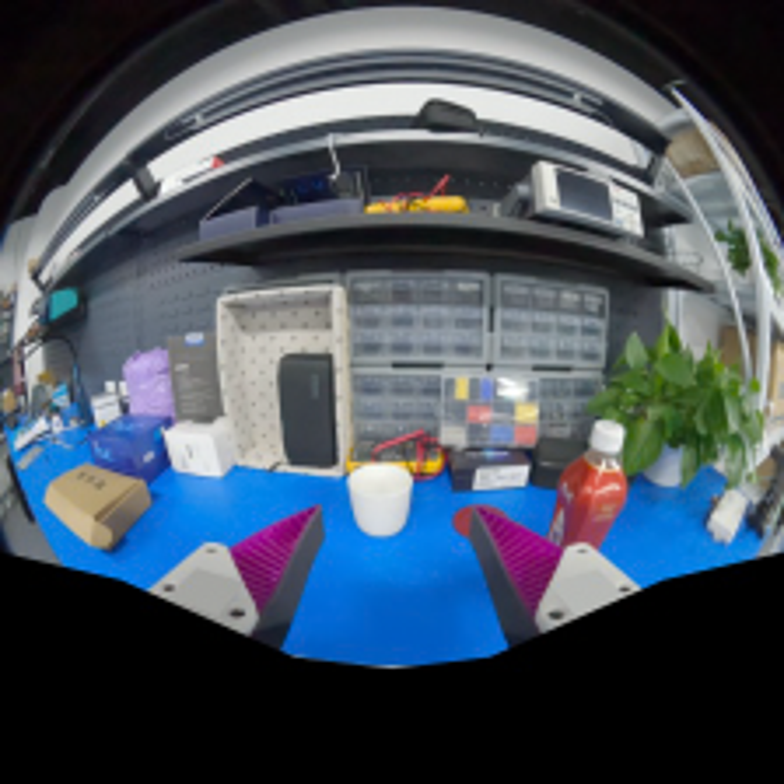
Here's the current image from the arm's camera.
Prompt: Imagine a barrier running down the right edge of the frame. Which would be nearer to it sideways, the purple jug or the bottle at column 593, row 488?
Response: the bottle

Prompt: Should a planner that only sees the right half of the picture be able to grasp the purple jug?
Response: no

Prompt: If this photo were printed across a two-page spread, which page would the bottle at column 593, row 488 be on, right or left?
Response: right

